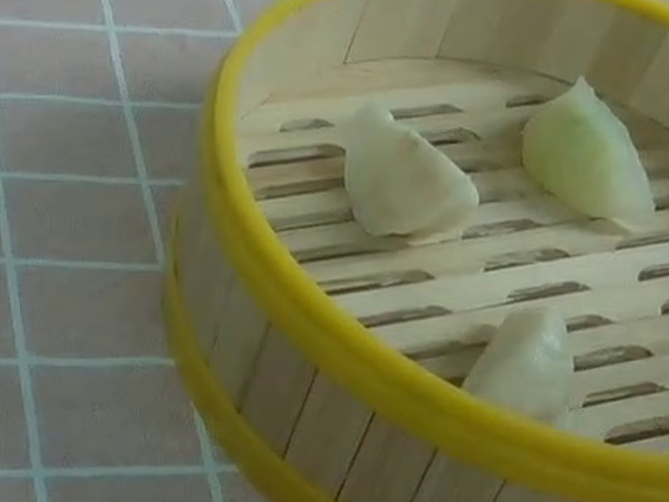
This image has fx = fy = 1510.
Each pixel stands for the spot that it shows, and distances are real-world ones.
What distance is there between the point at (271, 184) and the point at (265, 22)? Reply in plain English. Best guess: 4.8 cm.
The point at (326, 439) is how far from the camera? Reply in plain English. Approximately 38.3 cm.
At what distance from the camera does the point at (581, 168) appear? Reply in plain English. Approximately 48.2 cm.
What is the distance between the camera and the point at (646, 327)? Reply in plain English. I'd estimate 44.4 cm.
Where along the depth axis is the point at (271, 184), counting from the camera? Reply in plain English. About 45.0 cm from the camera.
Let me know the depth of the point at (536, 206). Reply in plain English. I'd estimate 48.1 cm.
